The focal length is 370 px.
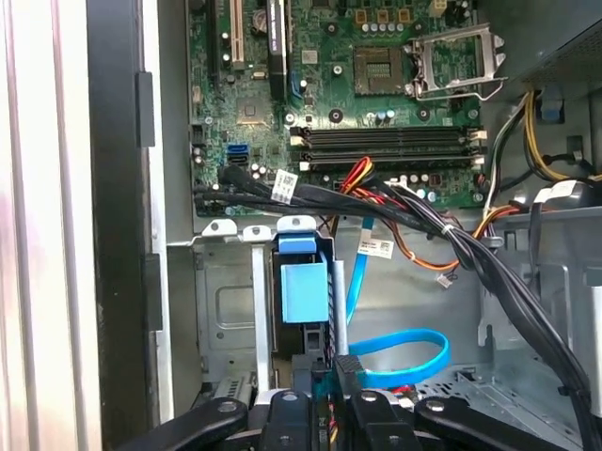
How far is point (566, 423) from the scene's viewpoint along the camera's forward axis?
237mm

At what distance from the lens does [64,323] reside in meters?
0.32

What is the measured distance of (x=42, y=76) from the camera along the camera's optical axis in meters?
0.32

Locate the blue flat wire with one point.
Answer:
(406, 377)

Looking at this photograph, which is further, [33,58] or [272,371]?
[33,58]

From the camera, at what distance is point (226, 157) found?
30.6cm

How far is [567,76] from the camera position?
11.10 inches

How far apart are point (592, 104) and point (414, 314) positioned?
0.25m

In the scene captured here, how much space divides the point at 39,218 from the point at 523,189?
42.1 centimetres

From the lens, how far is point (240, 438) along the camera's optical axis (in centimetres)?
9.8

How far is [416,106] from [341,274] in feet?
0.66

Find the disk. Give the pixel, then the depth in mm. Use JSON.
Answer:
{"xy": [304, 291], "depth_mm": 168}

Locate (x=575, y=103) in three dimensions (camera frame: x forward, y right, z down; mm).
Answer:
(333, 249, -114)

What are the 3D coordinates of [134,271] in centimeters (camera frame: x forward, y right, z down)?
(14.8, -6.5, 1.6)

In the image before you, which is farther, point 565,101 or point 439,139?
point 565,101

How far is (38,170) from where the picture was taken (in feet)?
1.04

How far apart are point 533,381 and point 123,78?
1.054ft

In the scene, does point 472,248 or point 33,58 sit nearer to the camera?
point 472,248

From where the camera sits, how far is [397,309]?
12.92 inches
